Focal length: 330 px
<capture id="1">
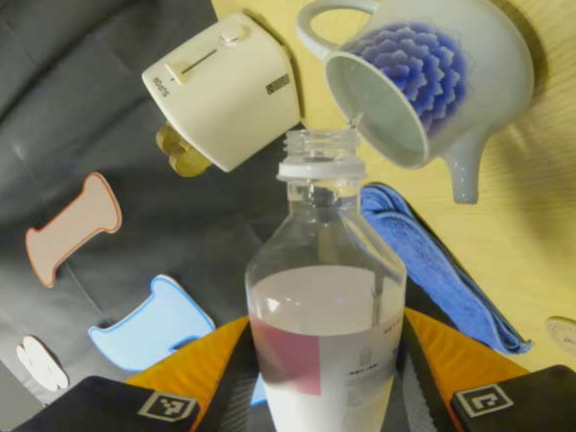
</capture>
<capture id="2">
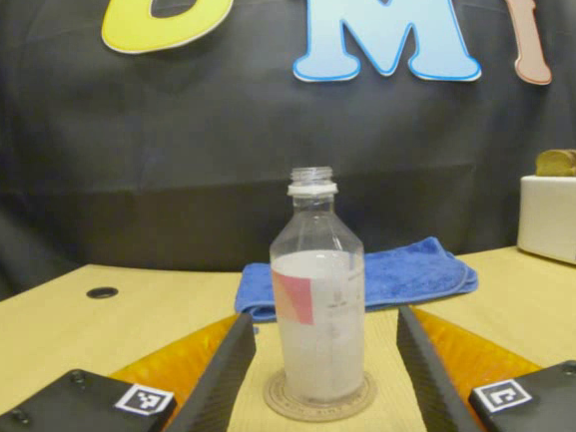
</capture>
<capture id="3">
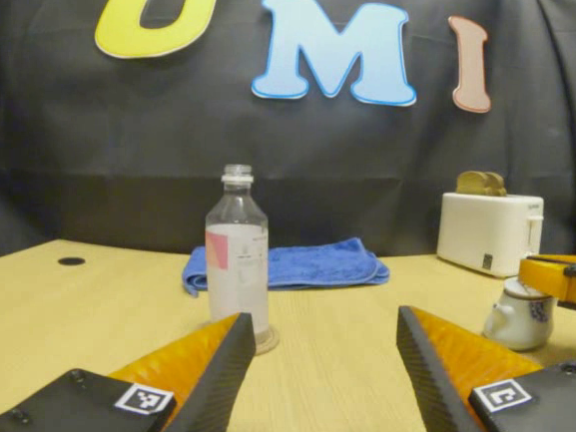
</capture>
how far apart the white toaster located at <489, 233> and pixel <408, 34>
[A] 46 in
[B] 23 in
[B]
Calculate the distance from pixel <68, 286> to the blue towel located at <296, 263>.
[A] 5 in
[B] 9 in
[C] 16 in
[C]
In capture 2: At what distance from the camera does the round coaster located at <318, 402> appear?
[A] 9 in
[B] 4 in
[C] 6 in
[A]
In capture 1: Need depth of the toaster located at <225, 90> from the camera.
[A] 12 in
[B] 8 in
[A]
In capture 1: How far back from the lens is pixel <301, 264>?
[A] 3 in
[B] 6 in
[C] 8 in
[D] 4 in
[D]
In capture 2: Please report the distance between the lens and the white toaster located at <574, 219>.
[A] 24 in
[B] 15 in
[B]
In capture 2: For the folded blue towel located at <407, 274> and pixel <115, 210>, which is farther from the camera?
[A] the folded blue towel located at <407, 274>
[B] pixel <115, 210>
[B]
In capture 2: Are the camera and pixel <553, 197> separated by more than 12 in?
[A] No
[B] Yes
[B]
